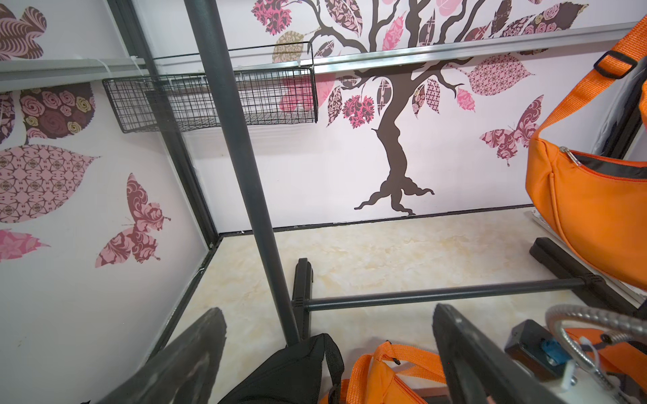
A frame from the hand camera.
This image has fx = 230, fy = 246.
To line up with the gripper, the orange bag seen at [587, 191] must be moved to the left in this image.
Compared with the jaws, the strap seen at [587, 86] is further to the right in the image.
For the orange bag seen at [587, 191] versus the strap seen at [587, 86] in the camera frame, the vertical direction is down.
